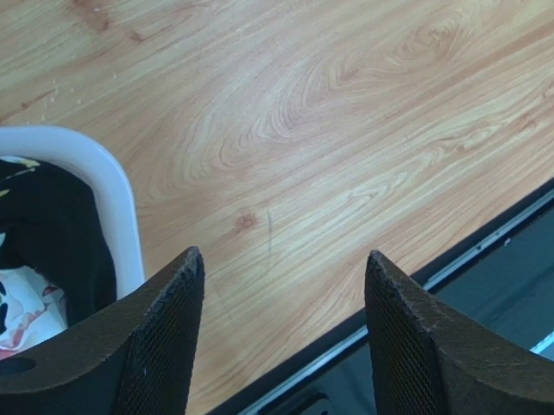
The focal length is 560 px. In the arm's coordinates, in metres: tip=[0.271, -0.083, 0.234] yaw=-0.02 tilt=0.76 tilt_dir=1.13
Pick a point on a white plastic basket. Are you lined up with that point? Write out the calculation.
White plastic basket: pixel (50, 143)
Going straight down, the gripper lands at: (157, 157)
Error right in the picture ~ -0.059 m
Error up in the picture ~ 0.023 m
Picture right, in the arm's axes = (cos(yaw), sin(yaw)) = (cos(-0.02), sin(-0.02)) = (1.000, -0.020)
Picture up, in the arm's axes = (-sin(yaw), cos(yaw)) = (0.020, 1.000)
Move = error right * picture right + error up * picture up = -0.059 * (1.000, -0.020) + 0.023 * (0.020, 1.000) = (-0.059, 0.024) m
Target = tip + move = (0.271, -0.083) + (-0.059, 0.024) = (0.212, -0.059) m
Distance to move = sqrt((-0.059)**2 + 0.024**2) = 0.064 m
Lined up (within 0.02 m)? 0.064 >= 0.02, so no
